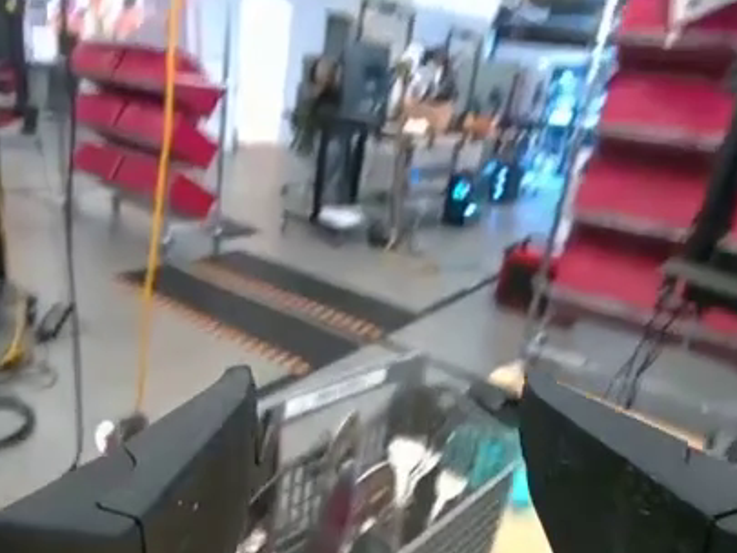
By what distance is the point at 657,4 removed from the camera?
2.160m

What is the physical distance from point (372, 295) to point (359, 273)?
383 millimetres

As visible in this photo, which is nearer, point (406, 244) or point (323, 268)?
point (323, 268)

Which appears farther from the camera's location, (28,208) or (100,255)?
(28,208)

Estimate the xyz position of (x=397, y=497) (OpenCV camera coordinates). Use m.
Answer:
(0.019, 0.146, 0.387)

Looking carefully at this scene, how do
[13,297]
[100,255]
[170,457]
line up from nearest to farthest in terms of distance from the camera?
[170,457], [13,297], [100,255]

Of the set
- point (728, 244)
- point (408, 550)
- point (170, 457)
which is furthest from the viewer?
point (728, 244)

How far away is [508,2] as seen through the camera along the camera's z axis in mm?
5013

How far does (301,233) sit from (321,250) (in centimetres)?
34.6

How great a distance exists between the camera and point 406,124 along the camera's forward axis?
15.116 feet

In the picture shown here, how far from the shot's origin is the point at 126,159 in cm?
368.7

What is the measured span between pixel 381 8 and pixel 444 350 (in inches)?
129.68

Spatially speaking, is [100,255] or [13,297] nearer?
[13,297]

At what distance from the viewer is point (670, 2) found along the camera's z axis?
211.3 cm

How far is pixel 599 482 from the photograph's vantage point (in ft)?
0.261

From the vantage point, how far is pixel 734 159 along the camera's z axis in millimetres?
1100

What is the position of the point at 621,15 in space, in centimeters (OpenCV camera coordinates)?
(93.9, -97.2, 225.5)

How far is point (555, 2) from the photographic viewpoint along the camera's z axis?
4962mm

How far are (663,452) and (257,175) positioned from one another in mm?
5388

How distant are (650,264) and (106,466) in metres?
2.501

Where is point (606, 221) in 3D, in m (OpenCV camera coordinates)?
(0.931, -0.216, 2.356)

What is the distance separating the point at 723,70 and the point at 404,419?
2192 millimetres

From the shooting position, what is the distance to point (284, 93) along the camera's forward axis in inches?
199.81
